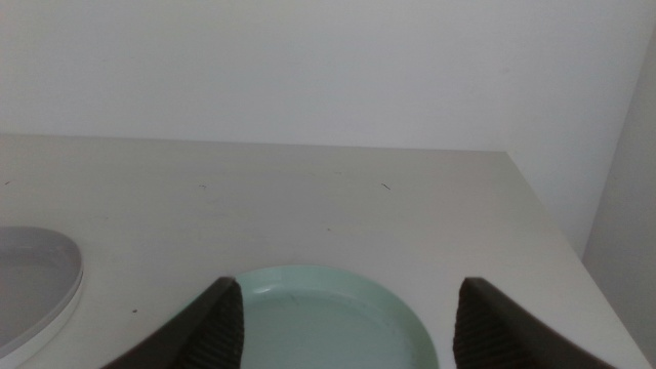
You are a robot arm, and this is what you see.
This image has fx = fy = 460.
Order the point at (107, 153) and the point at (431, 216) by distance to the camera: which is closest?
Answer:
point at (431, 216)
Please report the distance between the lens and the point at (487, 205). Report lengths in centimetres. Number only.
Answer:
51.0
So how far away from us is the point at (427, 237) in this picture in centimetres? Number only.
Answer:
45.1
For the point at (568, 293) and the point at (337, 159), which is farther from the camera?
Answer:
point at (337, 159)
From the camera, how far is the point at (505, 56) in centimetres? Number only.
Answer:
59.1
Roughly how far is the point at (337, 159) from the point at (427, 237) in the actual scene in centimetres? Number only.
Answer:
21.1
